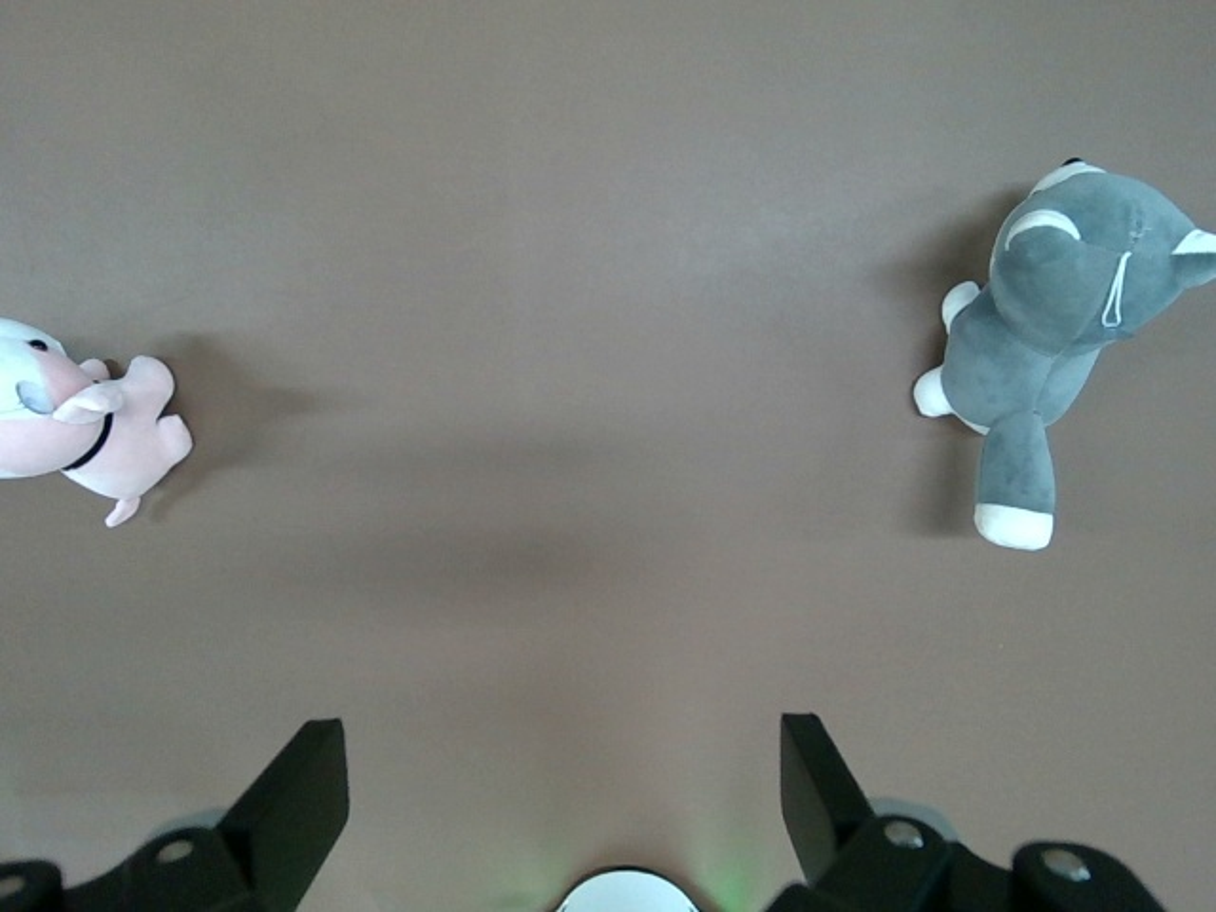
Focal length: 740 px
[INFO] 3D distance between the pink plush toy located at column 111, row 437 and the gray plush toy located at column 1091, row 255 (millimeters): 713
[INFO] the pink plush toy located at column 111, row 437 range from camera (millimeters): 575
